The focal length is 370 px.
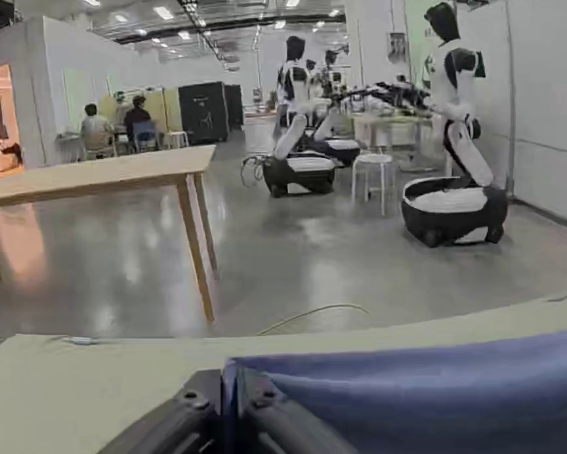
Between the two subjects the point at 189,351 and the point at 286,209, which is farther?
the point at 286,209

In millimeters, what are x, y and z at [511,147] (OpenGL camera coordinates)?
(2054, 672, -2923)

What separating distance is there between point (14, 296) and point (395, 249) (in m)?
2.521

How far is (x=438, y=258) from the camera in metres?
2.209

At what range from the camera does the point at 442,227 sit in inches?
88.78

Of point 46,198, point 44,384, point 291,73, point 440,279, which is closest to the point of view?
point 44,384

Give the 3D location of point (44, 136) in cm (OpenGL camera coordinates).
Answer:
(-420.5, 162.0, -557.5)

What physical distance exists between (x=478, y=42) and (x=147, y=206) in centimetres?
386.7

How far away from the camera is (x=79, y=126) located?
6189 mm

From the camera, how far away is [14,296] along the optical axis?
1.956m

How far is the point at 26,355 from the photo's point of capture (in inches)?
30.05

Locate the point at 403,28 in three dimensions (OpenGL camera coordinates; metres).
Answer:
(1.923, 2.958, -5.015)

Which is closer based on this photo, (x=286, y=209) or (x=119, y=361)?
(x=119, y=361)

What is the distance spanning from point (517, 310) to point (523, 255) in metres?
1.533

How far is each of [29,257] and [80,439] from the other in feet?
8.970

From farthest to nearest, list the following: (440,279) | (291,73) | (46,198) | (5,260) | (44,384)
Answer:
1. (291,73)
2. (5,260)
3. (440,279)
4. (46,198)
5. (44,384)

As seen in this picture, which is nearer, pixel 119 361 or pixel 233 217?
pixel 119 361

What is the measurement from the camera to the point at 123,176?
1.454m

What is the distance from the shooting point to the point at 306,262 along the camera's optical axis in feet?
7.688

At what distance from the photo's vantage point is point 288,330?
1666 millimetres

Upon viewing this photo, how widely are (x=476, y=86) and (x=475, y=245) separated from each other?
1865mm

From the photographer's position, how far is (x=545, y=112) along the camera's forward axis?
243.5 cm

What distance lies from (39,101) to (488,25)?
21.983 feet
